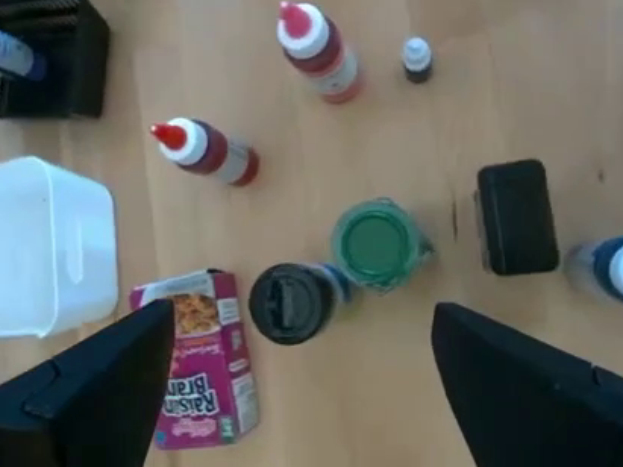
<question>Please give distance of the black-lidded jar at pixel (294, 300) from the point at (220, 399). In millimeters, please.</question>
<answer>approx 125 mm</answer>
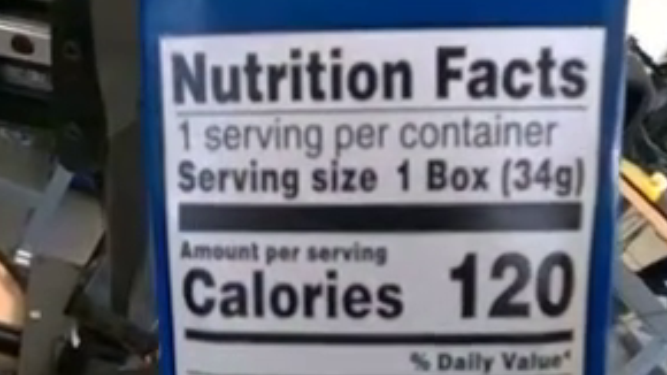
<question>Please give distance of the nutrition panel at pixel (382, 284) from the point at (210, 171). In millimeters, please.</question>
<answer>approx 18 mm</answer>
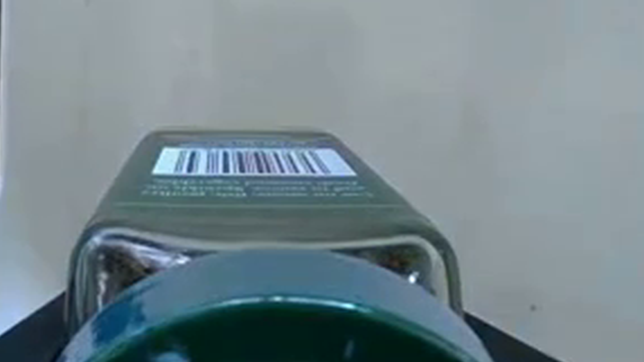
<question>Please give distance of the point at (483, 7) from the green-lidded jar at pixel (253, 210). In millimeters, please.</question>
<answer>approx 127 mm</answer>
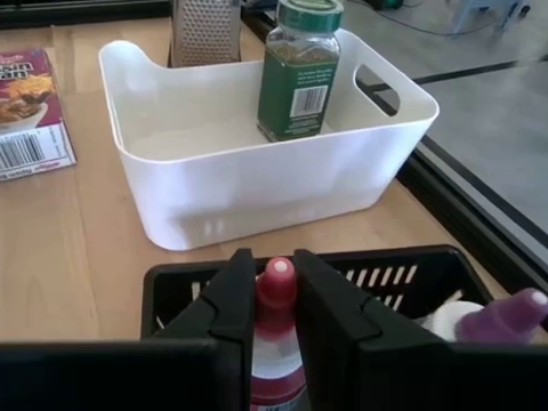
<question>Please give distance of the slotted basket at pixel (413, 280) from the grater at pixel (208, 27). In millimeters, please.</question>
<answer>approx 279 mm</answer>
